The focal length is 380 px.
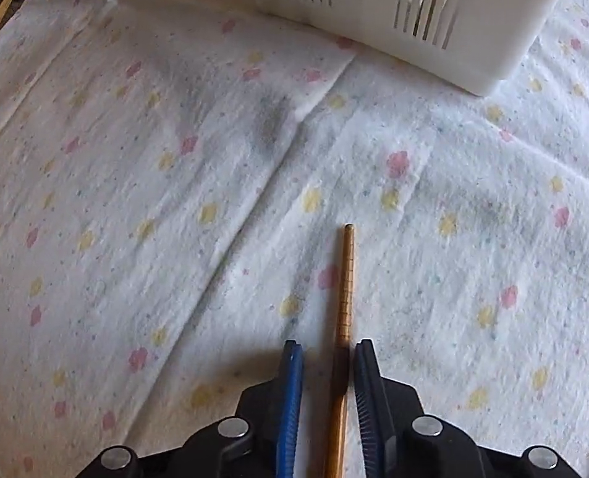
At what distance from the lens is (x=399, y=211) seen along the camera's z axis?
5.47 inches

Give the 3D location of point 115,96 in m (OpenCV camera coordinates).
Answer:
(-0.092, -0.074, 0.172)

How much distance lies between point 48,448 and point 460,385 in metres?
0.18

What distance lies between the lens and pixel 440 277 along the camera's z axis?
131 millimetres

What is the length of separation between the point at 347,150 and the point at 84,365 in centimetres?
13.8

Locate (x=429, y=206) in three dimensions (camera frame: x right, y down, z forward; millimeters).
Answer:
(51, -13, 138)

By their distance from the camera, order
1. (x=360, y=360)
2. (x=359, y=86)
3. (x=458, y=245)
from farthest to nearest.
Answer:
(x=359, y=86)
(x=458, y=245)
(x=360, y=360)

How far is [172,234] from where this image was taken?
0.15 meters

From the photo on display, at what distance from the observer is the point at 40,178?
16.4cm

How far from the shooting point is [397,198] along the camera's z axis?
0.460 ft

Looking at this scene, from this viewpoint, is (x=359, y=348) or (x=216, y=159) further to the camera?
(x=216, y=159)

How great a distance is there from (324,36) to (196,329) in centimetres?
14.5

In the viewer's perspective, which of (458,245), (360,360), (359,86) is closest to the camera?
(360,360)

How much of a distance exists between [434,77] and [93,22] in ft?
0.70

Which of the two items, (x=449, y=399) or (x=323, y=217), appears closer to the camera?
(x=449, y=399)

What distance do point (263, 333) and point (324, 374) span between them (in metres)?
0.03

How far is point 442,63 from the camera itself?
0.14 m

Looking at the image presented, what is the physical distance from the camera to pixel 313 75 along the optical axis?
16.1 centimetres

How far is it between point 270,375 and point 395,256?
6.2cm

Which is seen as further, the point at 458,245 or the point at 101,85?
the point at 101,85

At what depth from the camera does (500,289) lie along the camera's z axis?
0.13 m

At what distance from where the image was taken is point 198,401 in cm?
12.7

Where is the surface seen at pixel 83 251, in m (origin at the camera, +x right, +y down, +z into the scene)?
(-0.093, 0.004, 0.149)
